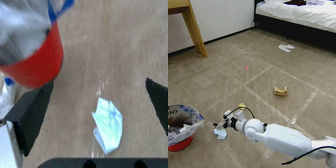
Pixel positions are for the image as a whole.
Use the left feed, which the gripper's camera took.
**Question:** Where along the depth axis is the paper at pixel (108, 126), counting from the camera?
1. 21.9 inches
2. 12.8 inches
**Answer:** 2

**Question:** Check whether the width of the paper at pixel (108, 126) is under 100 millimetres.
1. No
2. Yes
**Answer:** 2

